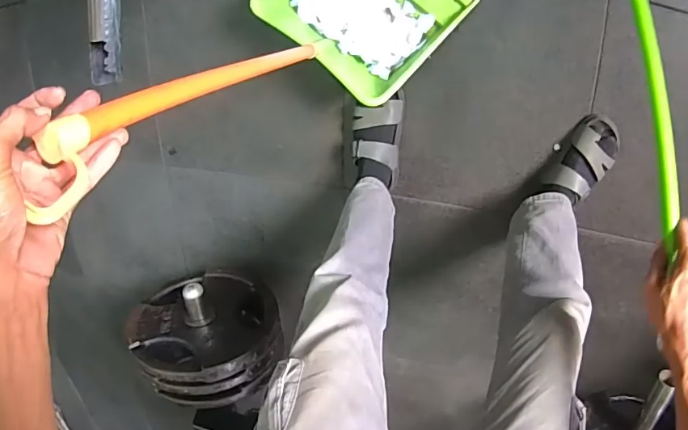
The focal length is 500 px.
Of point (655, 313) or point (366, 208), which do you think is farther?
point (366, 208)

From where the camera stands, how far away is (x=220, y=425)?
1.28 m

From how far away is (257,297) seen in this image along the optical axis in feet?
3.94

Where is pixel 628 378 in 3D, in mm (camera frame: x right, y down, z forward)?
(668, 371, 992)

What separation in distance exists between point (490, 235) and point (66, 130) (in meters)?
0.94

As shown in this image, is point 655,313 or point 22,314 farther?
point 655,313

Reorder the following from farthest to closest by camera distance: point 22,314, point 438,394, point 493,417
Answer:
point 438,394
point 493,417
point 22,314

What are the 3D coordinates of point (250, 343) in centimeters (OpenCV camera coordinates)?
(-20.8, 27.9, 106.1)

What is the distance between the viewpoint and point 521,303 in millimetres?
685

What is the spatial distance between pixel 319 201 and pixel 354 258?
417 mm

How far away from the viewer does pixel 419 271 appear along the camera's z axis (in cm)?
117.6

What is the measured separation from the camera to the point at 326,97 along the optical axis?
1.03m

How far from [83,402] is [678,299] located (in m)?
2.75

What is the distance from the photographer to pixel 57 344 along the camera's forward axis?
6.760 feet

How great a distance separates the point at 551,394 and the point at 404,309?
740 mm

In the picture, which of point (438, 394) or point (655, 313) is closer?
point (655, 313)

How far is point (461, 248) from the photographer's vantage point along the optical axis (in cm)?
111.1

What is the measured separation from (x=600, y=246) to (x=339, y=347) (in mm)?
691

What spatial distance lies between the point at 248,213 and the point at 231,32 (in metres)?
0.46

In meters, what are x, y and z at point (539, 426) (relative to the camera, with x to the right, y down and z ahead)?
(0.213, 0.228, 0.479)

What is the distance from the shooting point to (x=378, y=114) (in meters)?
0.96

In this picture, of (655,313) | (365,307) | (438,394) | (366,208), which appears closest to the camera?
(655,313)

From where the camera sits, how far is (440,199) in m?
1.07
